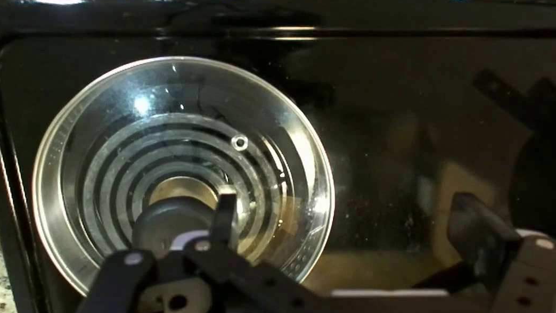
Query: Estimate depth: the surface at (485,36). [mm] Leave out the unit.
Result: 290
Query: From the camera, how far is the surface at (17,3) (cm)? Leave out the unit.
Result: 25.4
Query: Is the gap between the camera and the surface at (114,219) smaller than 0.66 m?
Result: yes
